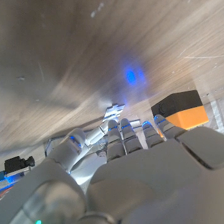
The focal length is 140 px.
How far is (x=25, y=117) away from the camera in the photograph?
147 mm

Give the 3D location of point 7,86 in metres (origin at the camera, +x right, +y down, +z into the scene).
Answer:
(-0.061, -0.014, 0.094)

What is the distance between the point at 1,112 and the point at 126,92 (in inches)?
4.38

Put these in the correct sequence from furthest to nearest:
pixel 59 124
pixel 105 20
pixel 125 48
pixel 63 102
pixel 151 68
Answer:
pixel 59 124 → pixel 63 102 → pixel 151 68 → pixel 125 48 → pixel 105 20

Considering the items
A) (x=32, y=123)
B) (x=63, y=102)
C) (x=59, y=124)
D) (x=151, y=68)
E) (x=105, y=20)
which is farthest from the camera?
(x=59, y=124)

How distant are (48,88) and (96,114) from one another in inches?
4.41

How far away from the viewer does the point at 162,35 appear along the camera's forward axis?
0.262ft

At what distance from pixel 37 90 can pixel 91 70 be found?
3.9 cm

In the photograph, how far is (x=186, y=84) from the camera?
0.20m

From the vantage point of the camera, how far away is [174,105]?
0.23 m

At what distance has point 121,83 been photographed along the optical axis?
0.13 metres

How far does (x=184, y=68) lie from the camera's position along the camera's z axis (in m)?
0.14

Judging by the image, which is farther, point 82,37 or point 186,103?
point 186,103

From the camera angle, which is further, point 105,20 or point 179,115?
point 179,115

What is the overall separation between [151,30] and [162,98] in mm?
189

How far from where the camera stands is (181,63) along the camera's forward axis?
125 millimetres

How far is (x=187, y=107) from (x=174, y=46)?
17.4cm

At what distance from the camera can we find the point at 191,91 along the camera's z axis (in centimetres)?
25.1

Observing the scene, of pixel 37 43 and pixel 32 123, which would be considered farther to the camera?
pixel 32 123

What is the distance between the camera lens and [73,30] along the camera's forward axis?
6.4 centimetres

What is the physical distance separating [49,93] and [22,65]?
0.04m

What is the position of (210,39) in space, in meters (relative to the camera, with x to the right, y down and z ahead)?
(0.074, -0.050, 0.095)

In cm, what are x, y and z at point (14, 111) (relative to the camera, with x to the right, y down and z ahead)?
(-7.9, 0.0, 12.9)
